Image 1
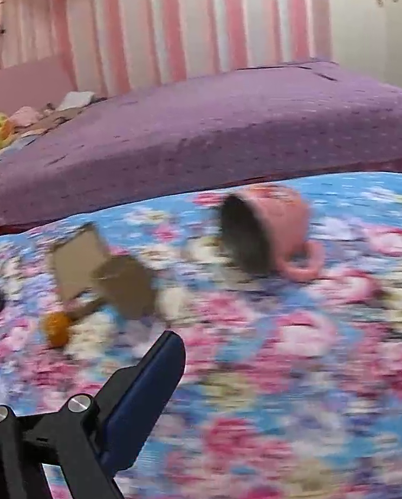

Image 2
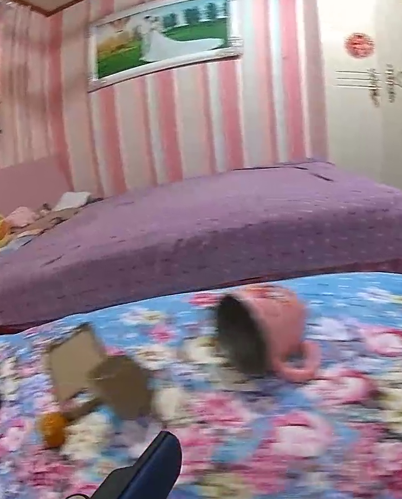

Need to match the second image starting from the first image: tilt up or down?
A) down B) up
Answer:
B
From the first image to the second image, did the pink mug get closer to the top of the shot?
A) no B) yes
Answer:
A
